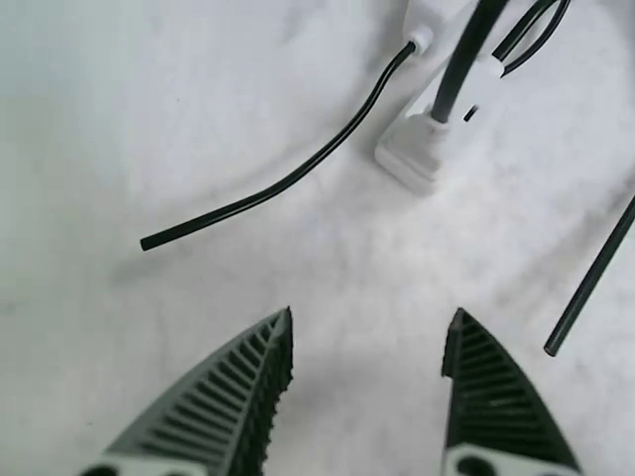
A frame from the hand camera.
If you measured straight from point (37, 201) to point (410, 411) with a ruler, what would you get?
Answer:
About 6.5 inches
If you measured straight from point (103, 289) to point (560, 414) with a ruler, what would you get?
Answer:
About 7.0 inches
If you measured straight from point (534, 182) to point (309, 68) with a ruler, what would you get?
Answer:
About 4.1 inches
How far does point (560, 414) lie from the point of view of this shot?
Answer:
About 6.5 inches
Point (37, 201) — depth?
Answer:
About 7.0 inches
